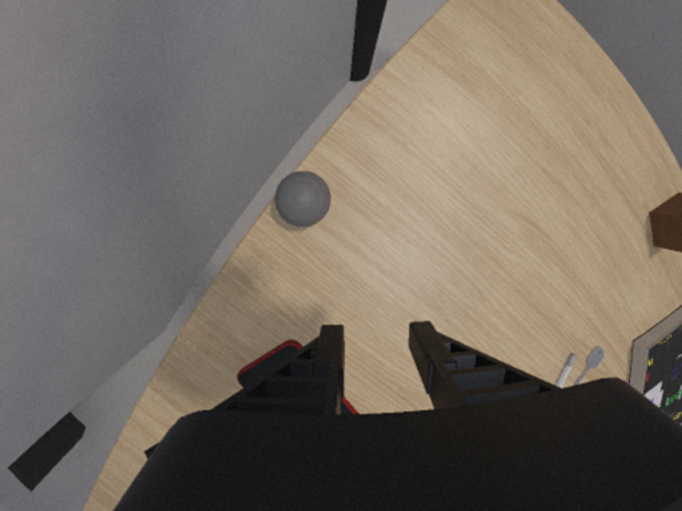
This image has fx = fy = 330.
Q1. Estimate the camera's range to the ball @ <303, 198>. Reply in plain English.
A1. 21.2 cm, roughly.

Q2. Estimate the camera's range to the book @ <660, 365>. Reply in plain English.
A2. 25.1 cm, roughly.

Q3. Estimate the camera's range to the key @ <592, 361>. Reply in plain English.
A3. 27.6 cm, roughly.

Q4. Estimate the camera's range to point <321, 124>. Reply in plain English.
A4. 93.8 cm, roughly.

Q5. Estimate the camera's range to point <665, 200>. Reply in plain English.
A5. 25.0 cm, roughly.

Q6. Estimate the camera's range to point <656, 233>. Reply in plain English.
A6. 24.9 cm, roughly.

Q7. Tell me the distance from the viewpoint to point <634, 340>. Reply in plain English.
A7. 27.6 cm.

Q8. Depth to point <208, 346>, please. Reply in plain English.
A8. Depth: 27.1 cm.

